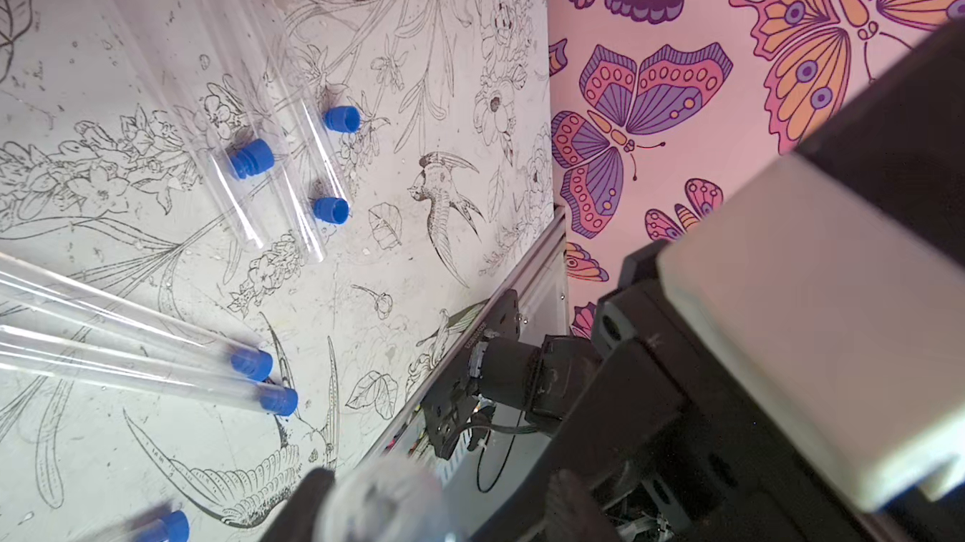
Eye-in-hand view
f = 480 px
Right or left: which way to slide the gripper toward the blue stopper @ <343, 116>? left
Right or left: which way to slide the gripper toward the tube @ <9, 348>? left
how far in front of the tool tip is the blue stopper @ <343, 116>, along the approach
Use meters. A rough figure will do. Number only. 0.23
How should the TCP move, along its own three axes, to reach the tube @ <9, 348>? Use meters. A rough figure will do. 0.16 to the left, 0.03 down, 0.08 forward
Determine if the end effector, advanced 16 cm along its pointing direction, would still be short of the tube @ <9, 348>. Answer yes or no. No
